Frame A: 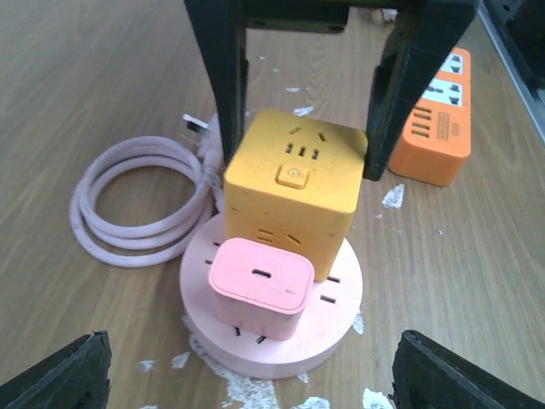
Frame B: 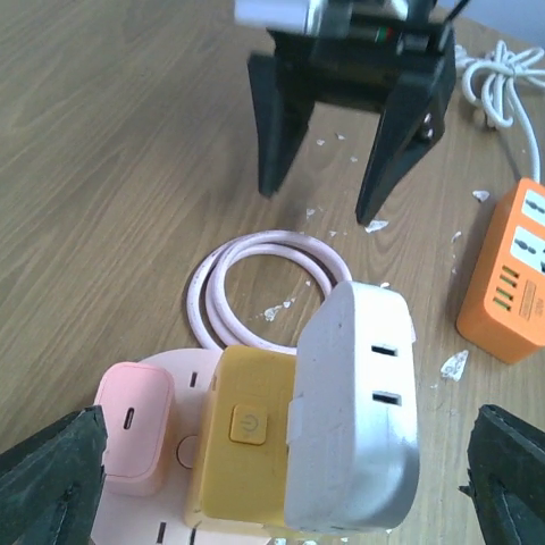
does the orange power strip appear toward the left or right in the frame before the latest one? right
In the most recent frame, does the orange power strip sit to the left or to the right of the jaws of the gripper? right
